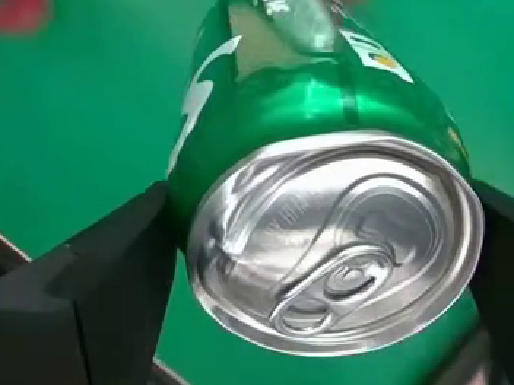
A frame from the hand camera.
(1) The green can at x=314, y=115 — how much sideways and how much up or down to line up? Answer in a sentence.
Solution: Adjust 5mm to the left and 29mm up.
